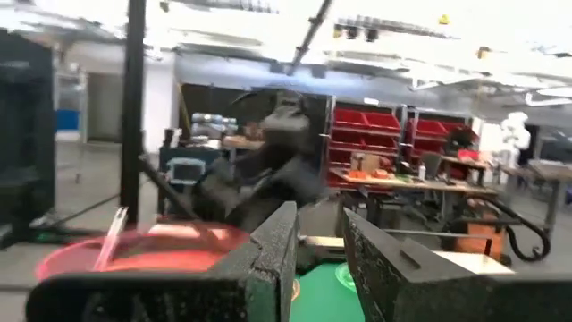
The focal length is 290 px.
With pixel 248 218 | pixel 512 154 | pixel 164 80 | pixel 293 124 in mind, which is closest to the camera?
pixel 248 218

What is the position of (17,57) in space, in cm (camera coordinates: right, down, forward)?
(-218.6, -84.6, 232.3)

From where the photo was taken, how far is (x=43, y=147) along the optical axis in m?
2.702

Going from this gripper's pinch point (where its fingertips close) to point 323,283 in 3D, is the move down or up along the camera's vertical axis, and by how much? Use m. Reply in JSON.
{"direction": "down", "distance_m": 0.241}

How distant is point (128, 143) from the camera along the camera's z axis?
0.637 metres

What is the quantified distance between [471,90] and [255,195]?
5.585 metres

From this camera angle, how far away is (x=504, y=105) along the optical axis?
15.654 feet

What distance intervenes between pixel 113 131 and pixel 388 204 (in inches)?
153.20

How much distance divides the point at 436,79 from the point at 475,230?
9.675 ft

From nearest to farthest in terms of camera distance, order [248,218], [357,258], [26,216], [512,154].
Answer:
1. [357,258]
2. [248,218]
3. [26,216]
4. [512,154]

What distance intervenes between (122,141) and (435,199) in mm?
3685

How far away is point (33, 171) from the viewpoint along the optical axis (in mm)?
615

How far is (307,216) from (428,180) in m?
1.435

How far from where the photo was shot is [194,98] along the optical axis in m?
3.717

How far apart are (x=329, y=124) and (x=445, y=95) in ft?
7.932

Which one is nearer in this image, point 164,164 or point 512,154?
point 164,164

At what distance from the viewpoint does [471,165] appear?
3399 mm

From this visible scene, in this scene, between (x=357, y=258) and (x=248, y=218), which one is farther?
(x=248, y=218)

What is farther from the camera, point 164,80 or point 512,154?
point 164,80

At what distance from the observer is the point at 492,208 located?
9.407 feet

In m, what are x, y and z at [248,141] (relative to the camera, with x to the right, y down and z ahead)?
(-0.370, -0.193, 2.747)

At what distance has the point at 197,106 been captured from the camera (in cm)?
370.7

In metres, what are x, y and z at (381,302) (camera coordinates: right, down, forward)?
(0.023, 0.034, 0.070)

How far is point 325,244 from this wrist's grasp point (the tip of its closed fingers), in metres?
0.709

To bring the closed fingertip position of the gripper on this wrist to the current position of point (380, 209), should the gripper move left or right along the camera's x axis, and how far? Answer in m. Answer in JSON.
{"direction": "right", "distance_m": 0.925}

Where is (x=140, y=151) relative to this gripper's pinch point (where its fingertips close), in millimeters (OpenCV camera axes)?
(-339, -42, 537)

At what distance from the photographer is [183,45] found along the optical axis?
175.16 inches
